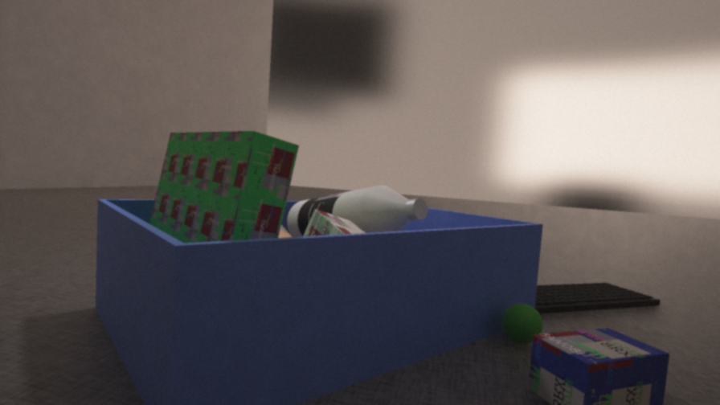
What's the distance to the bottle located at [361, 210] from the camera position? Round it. 62 cm
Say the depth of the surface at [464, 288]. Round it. 58 cm
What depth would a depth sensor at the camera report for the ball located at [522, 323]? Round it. 60 cm
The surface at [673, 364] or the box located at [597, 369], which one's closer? the box located at [597, 369]
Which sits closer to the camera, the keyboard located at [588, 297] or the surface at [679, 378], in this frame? the surface at [679, 378]
